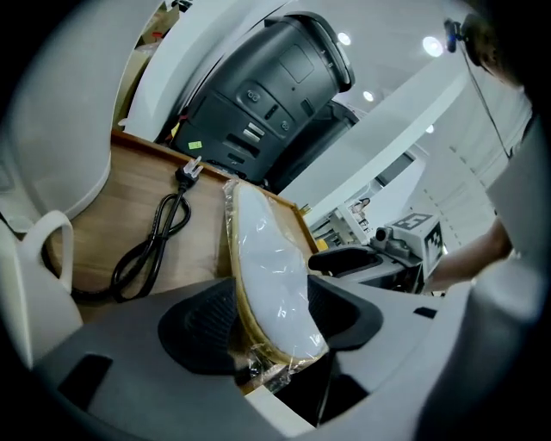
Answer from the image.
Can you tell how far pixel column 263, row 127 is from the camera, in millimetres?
Roughly 573 millimetres from the viewpoint.
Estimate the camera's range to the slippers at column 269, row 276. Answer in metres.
The slippers at column 269, row 276 sits about 0.12 metres away.
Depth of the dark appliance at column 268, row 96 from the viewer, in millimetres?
I'd say 452 millimetres.
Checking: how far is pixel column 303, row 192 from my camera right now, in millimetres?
740 millimetres.
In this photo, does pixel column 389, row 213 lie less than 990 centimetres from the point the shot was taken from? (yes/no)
Yes
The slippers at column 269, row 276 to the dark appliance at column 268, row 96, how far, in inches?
It's about 27 inches.
